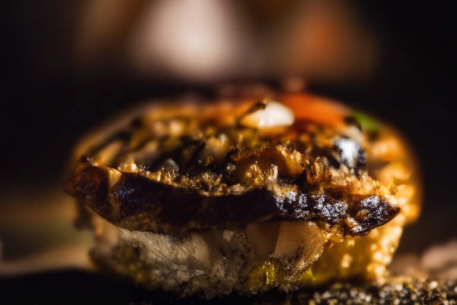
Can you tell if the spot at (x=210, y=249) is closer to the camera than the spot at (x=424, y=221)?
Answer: yes
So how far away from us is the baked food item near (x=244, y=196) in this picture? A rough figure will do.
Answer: about 8 cm
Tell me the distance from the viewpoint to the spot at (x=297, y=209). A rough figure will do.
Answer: about 8 cm
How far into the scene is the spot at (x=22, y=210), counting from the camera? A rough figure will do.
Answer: about 11 cm
